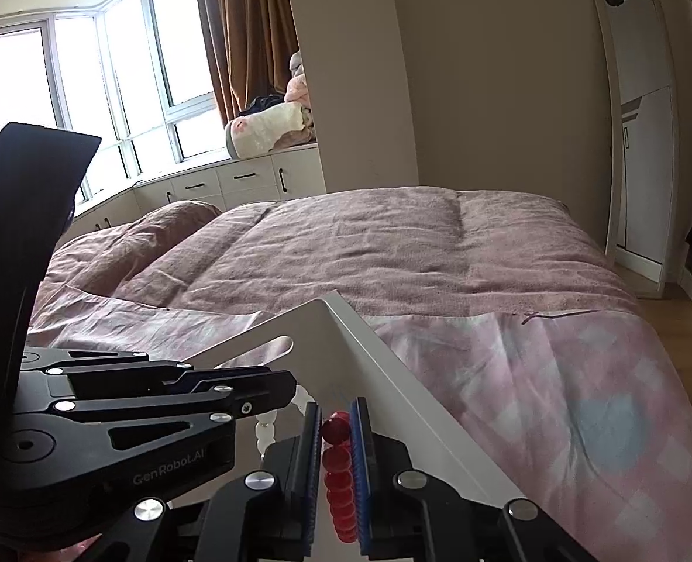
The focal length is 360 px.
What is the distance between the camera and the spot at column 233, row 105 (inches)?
82.5
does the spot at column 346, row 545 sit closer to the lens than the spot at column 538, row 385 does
Yes.
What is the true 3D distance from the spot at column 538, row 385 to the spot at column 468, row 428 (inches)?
3.0
